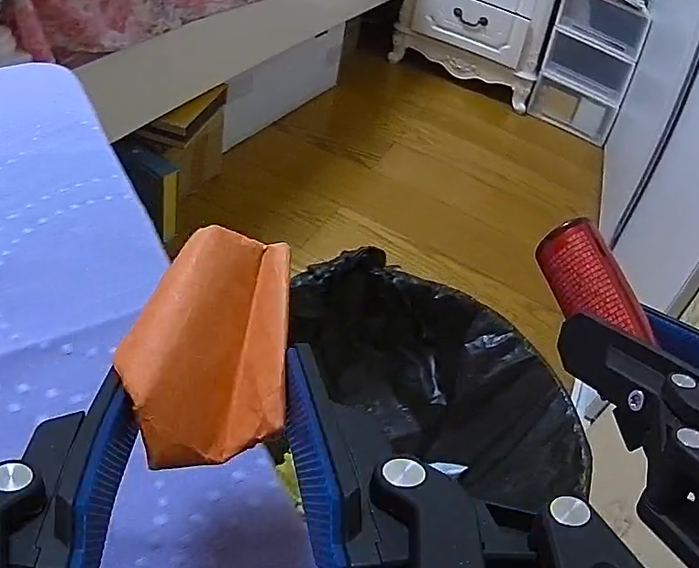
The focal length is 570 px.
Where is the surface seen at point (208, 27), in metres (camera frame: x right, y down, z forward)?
(-0.245, -0.474, 0.942)

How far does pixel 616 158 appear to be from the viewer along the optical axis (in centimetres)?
157.3

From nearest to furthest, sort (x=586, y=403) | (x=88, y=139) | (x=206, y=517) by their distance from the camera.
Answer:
(x=206, y=517) → (x=88, y=139) → (x=586, y=403)

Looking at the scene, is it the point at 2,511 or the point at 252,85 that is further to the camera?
the point at 252,85

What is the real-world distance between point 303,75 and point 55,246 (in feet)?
4.53

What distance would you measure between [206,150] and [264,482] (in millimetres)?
1075

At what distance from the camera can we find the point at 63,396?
0.17 meters

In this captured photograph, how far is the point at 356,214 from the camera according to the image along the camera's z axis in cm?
126.8

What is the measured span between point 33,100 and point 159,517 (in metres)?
0.27

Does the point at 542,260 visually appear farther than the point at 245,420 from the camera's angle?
Yes

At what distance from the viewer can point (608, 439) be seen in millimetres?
690

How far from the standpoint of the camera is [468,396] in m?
0.42

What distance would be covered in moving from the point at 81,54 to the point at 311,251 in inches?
23.88

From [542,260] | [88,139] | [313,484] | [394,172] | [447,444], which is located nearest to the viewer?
[313,484]

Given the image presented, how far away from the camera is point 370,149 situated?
1.48m

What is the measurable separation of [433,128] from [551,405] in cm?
137.7

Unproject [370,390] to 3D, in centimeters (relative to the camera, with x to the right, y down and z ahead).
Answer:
(1.8, 8.4, 44.7)

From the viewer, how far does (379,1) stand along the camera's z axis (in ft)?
5.60

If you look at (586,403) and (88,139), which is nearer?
(88,139)

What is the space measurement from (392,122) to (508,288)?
667 mm

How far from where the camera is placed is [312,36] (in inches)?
54.35

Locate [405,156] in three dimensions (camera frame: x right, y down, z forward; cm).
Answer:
(15.9, -33.7, 149.4)

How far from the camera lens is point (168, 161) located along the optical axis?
994 mm
